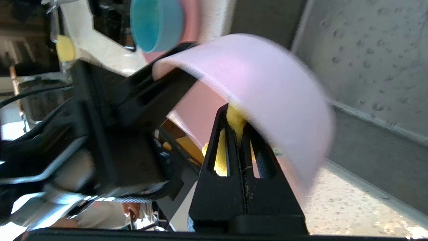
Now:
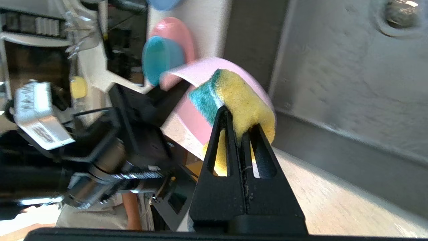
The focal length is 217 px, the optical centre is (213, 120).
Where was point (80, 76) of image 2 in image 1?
[66, 35]
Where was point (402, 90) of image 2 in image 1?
out of view
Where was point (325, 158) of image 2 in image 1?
[363, 162]
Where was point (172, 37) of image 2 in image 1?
out of view
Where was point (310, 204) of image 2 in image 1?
[340, 221]
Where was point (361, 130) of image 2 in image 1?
[403, 121]
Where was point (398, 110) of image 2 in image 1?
out of view
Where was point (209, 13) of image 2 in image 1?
out of view
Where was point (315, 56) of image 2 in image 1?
[353, 21]
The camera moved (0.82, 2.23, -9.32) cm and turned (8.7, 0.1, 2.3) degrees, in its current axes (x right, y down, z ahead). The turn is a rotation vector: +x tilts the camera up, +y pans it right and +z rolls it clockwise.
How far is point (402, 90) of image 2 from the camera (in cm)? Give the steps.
Match in image 1: out of view, so can't triangulate
Depth by eye ~ 39.4 cm
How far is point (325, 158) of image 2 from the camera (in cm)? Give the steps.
Match in image 1: (363, 162)
Lens distortion: small
With the camera's turn undone = (363, 162) rotated by (-8.7, -0.1, -2.3) degrees = (371, 191)
Disparity in x = 371 - 325 = 46 px
Pixels from centre = 371 - 213 = 158 px
Depth = (focal length * move right - pixels from centre * move ahead) / disparity = (217 * 0.82 - 158 * (-9.32)) / 46 = (177.94 - (-1472.56)) / 46 = 1650.5 / 46 = 35.9 cm
